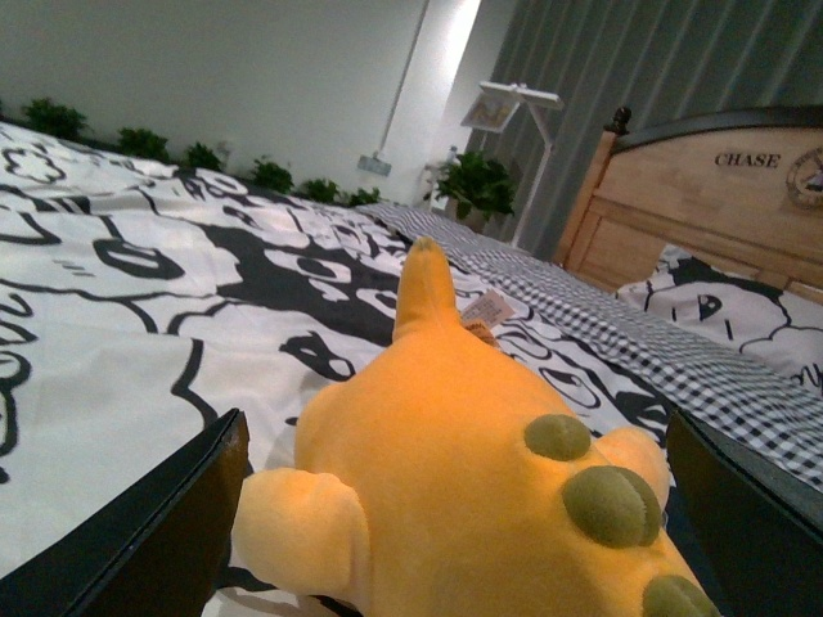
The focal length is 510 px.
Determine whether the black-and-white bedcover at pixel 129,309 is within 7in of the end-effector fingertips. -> no
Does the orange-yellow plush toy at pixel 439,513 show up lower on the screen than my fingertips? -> yes
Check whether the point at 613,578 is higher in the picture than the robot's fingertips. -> no
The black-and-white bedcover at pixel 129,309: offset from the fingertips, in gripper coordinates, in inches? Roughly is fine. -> left: 9in, down: 5in, forward: 11in
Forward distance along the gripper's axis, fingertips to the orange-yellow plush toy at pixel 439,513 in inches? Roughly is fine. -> 1in
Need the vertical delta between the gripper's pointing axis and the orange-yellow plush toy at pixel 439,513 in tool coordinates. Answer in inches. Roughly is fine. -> down: 2in
